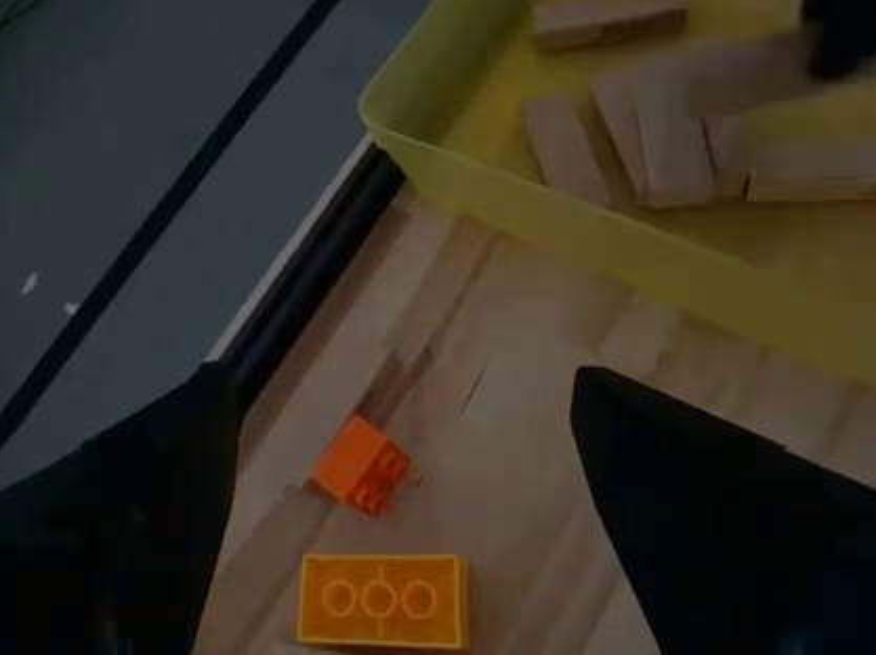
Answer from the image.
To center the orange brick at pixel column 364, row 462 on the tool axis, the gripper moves 0.8 cm to the left and 10.8 cm down.
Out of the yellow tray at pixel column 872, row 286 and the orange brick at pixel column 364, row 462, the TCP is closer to the orange brick.
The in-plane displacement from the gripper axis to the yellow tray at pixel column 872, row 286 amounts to 19.6 cm to the right and 3.8 cm down.
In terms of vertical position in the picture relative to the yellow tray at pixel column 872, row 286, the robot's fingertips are further down.
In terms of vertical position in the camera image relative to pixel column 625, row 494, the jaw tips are further up.
